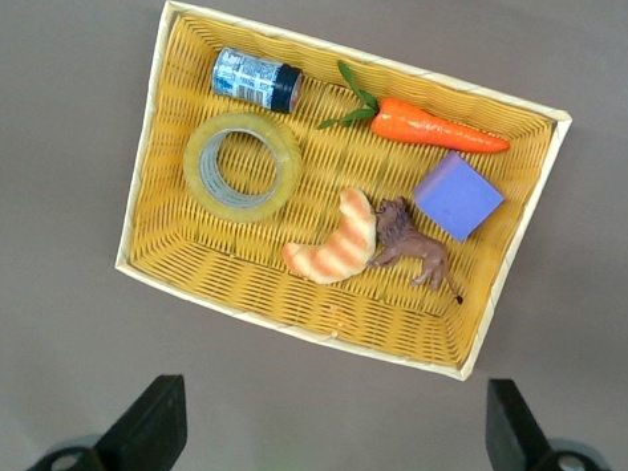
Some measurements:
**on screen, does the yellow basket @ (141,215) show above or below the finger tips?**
Above.

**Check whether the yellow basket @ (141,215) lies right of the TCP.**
No.

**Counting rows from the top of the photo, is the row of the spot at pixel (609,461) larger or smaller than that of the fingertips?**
Larger.

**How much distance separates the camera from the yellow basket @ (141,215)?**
~514 mm.

